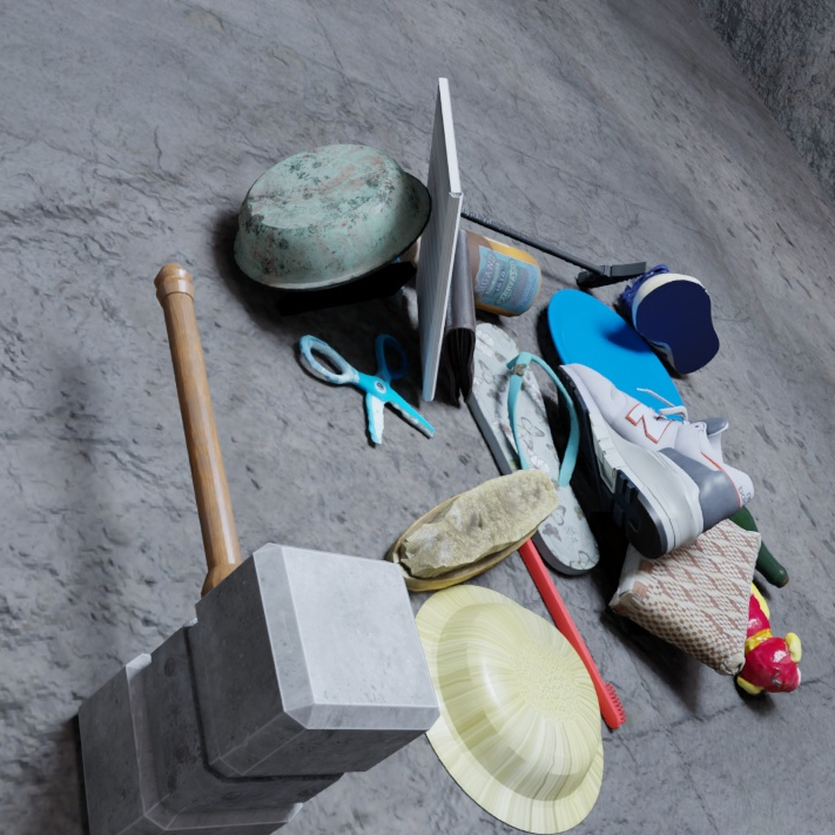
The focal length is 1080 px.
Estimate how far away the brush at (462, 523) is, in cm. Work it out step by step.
Opposite edges: (402, 570), (556, 486)
Actual size across the line of sight ≈ 13.1 cm
Size in the image = sqrt((556 - 402)^2 + (570 - 486)^2) = 175 px
Distance = focal length * actual size / size in the image = 1080 * 13.1 / 175 = 80.8 cm
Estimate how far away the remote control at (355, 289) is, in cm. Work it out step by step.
Opposite edges: (277, 310), (416, 272)
Actual size across the line of sight ≈ 11.7 cm
Size in the image = sqrt((416 - 277)^2 + (310 - 272)^2) = 144 px
Distance = focal length * actual size / size in the image = 1080 * 11.7 / 144 = 87.8 cm
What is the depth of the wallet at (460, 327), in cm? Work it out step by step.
Opposite edges: (466, 232), (452, 402)
Actual size across the line of sight ≈ 14.3 cm
Size in the image = sqrt((466 - 452)^2 + (402 - 232)^2) = 171 px
Distance = focal length * actual size / size in the image = 1080 * 14.3 / 171 = 90.3 cm
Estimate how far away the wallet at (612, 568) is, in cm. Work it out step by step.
Opposite edges: (600, 512), (633, 639)
Actual size across the line of sight ≈ 11.9 cm
Size in the image = sqrt((633 - 600)^2 + (639 - 512)^2) = 131 px
Distance = focal length * actual size / size in the image = 1080 * 11.9 / 131 = 98.1 cm
